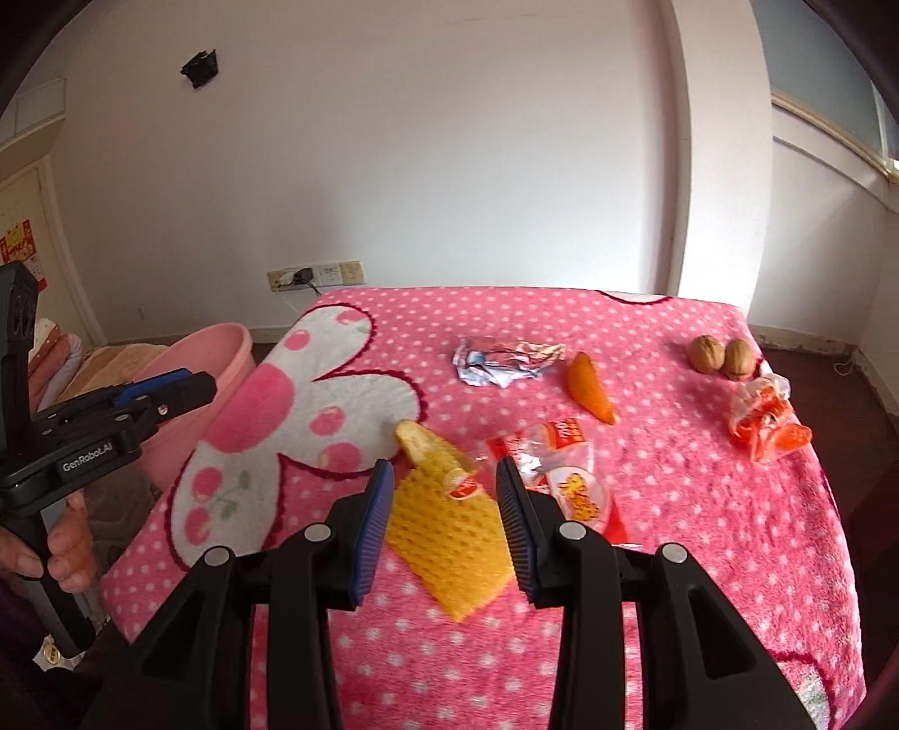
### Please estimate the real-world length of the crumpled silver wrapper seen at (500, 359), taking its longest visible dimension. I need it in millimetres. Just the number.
81

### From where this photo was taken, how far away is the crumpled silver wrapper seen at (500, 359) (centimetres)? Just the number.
26.1

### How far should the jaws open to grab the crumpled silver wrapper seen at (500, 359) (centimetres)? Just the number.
3.3

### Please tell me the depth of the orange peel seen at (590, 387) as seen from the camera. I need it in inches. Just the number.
8.9

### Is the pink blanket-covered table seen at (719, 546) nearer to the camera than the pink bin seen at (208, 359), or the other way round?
pink blanket-covered table

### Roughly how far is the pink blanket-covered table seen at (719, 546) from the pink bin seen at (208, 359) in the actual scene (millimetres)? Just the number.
565

